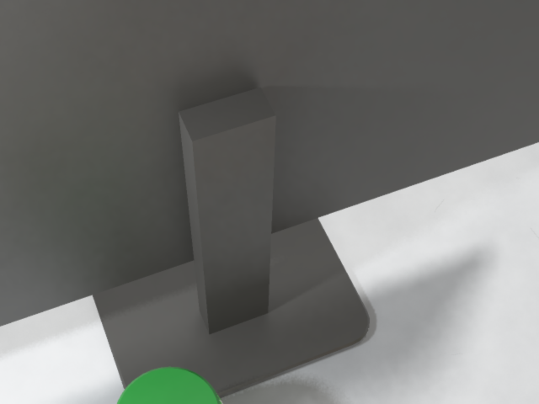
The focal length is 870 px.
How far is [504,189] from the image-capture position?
85.2cm

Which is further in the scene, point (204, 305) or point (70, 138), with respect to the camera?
point (204, 305)

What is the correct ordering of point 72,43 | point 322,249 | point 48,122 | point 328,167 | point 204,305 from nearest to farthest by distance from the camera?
point 72,43 → point 48,122 → point 328,167 → point 204,305 → point 322,249

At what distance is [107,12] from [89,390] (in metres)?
0.382

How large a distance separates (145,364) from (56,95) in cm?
31.5

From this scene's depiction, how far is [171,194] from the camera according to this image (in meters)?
0.608

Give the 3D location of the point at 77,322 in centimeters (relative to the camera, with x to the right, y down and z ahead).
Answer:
(-16.9, 10.6, 76.3)

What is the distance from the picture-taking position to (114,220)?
0.605 meters

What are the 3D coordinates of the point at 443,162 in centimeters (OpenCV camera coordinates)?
(14.6, -3.3, 72.6)

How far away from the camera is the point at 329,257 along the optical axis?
79.4cm

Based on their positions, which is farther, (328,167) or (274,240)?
(274,240)

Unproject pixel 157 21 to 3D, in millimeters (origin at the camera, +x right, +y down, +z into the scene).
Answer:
(-61, -98, 473)

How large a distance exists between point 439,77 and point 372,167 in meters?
0.097

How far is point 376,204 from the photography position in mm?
839

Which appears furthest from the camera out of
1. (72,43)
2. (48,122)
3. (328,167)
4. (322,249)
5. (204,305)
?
(322,249)

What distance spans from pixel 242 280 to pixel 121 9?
0.294 metres

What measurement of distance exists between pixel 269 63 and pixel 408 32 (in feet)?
0.327

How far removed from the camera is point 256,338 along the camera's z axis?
74.7 centimetres

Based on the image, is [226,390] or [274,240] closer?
[226,390]

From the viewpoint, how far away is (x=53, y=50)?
46.0 centimetres

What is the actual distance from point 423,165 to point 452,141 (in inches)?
1.22

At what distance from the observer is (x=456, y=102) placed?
65.9 centimetres

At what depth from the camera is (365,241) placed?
0.816 metres
